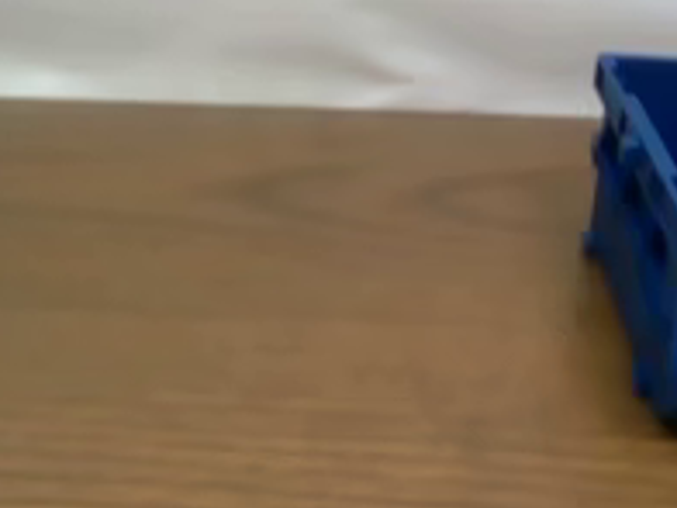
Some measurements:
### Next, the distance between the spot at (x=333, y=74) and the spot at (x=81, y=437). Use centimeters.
Looks like 28.1 cm.

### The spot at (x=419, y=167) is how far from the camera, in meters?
About 0.547 m from the camera.

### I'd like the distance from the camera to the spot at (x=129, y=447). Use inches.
Somewhere near 14.3 in.

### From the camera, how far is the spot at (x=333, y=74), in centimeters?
It's about 58.9 cm away.

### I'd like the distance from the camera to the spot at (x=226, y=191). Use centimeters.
The depth is 51.9 cm.

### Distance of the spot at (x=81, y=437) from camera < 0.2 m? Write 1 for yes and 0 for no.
0

